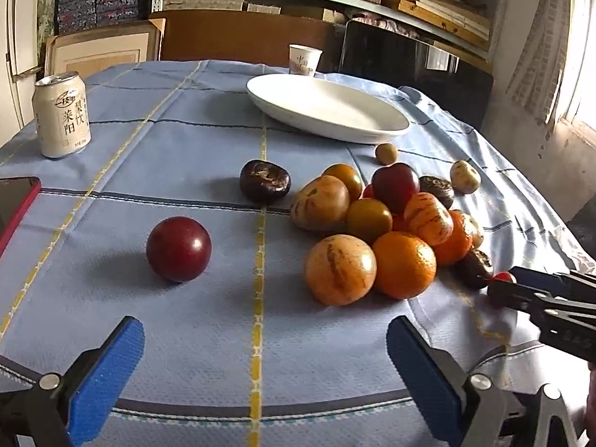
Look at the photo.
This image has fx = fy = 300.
Q: What should the robot do to move the white plate near (312, 104) to where the round dark-red plum-like fruit near (178, 246) is? Give the distances along the camera's left/right, up/down and forward/back. No need to be exact.
A: Left: 13 centimetres, down: 23 centimetres, back: 30 centimetres
Q: Would a 7 centimetres gap between the fingers be wide enough for the round dark-red plum-like fruit near (178, 246)? Write 1 for yes and 0 for no.
A: 1
